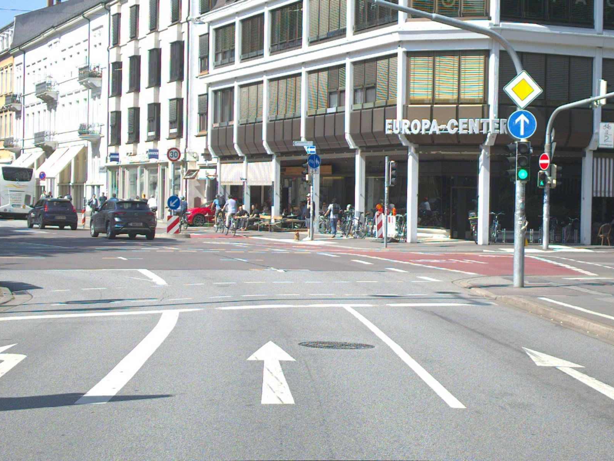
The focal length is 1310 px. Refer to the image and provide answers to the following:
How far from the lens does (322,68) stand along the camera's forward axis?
58227 mm

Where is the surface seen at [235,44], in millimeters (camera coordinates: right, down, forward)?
(-3753, -9730, 69290)

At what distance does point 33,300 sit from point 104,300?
1.25 metres

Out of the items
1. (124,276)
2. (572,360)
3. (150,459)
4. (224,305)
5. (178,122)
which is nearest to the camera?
(150,459)

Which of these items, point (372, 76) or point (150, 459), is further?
point (372, 76)

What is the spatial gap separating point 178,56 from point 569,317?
2400 inches

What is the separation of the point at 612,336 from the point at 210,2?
59605 millimetres

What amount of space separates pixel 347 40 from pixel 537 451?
48.1 metres

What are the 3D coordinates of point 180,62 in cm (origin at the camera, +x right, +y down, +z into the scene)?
(-748, -989, 7817)

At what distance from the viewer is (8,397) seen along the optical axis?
10851 mm

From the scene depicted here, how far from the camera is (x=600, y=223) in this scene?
5143cm

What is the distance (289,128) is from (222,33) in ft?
35.9

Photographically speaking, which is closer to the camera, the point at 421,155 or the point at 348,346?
the point at 348,346

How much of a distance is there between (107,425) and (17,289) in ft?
52.0

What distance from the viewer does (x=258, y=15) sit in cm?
6559

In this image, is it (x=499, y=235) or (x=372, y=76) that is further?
(x=372, y=76)

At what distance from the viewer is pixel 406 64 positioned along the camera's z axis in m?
51.1

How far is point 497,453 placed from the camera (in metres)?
8.39

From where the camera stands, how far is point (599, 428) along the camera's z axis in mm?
9640

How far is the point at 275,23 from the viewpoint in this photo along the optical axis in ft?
207

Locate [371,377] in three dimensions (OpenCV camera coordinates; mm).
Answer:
(589, 1336, 12092)

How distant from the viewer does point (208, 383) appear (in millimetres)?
11552

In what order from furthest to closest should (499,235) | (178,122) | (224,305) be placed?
(178,122) > (499,235) > (224,305)
